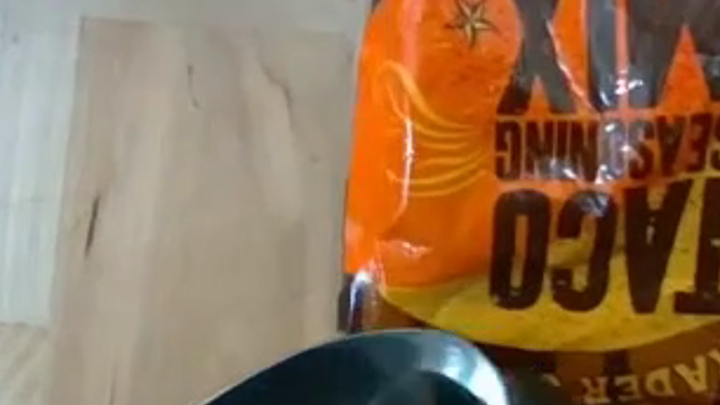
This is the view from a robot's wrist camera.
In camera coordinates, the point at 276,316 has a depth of 0.11 meters.
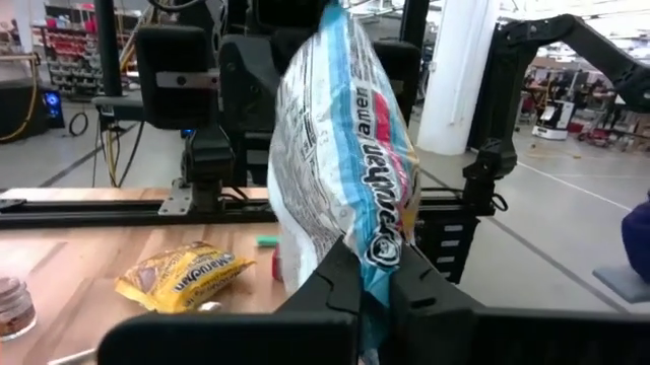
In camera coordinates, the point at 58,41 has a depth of 4.21 meters.
